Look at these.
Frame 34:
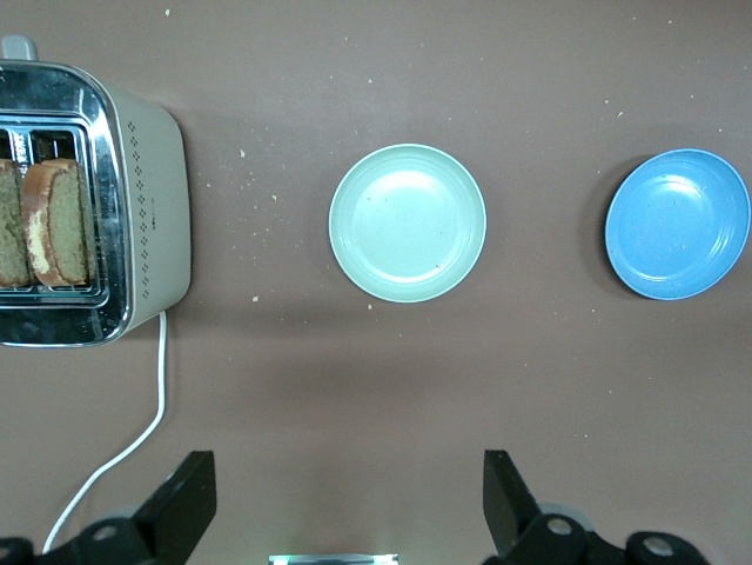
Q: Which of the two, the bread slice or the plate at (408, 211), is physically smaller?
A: The bread slice
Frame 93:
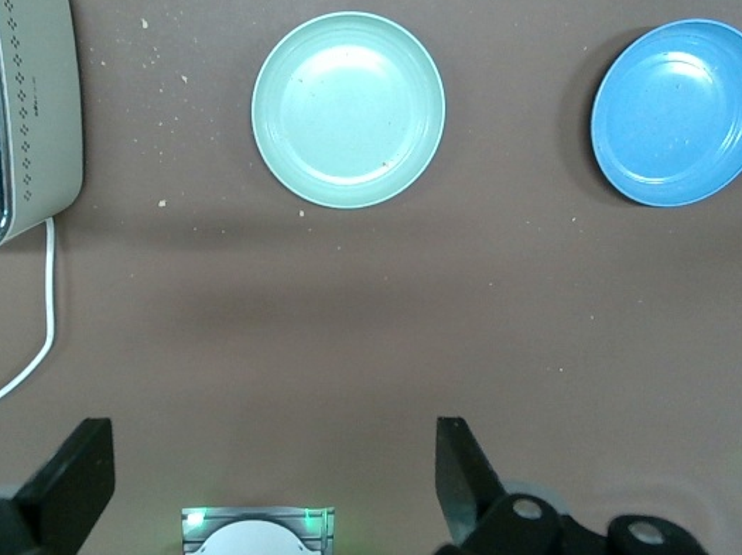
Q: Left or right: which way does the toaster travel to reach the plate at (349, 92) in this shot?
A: Right
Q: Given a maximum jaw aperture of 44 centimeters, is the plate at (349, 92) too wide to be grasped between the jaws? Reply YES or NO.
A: NO
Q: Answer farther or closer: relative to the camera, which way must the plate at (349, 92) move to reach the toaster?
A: Closer
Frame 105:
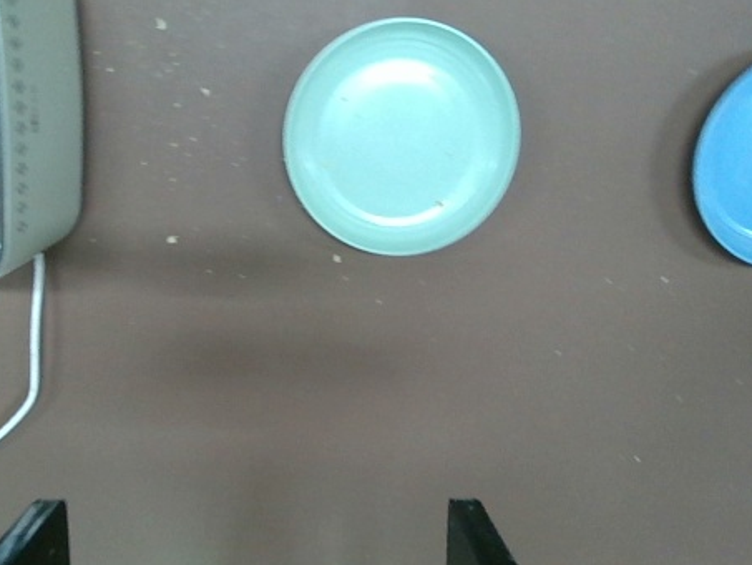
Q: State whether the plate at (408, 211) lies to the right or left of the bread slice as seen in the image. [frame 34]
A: Right
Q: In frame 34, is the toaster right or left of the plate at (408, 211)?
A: Left
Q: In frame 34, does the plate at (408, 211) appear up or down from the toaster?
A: Down
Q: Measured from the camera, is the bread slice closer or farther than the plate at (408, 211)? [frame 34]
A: Closer
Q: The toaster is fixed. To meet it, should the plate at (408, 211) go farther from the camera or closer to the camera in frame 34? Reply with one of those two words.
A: Closer
